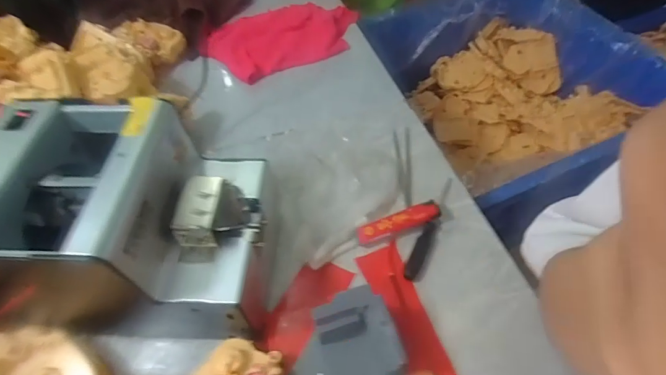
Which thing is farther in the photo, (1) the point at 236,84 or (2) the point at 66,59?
(1) the point at 236,84

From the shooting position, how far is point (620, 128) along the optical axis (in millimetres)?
621

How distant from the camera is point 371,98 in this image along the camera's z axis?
0.500 metres

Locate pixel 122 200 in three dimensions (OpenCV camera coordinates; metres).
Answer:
(-0.128, 0.008, 0.239)

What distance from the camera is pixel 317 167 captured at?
417 mm

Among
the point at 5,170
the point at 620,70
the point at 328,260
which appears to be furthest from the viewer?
the point at 620,70

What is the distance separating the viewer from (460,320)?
0.315 metres

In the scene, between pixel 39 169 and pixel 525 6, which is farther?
pixel 525 6

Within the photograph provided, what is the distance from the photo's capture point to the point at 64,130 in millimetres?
293

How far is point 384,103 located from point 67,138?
337mm

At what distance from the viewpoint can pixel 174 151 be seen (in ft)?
0.927

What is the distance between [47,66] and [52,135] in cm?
17.7

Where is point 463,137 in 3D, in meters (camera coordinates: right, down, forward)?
(0.250, -0.095, 0.746)

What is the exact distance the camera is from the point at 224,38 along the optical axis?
1.823 feet

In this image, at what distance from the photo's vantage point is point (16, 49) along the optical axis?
481mm

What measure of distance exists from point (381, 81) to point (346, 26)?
0.117 meters

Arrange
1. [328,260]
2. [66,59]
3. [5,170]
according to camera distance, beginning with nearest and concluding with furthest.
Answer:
[5,170]
[328,260]
[66,59]

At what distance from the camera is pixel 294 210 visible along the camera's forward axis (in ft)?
1.244

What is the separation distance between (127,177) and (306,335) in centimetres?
17.8

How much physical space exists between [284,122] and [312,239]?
0.534 ft

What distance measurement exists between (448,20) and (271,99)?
0.412 m

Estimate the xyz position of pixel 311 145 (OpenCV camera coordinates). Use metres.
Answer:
(-0.025, -0.048, 0.444)

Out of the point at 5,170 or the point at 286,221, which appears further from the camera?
the point at 286,221
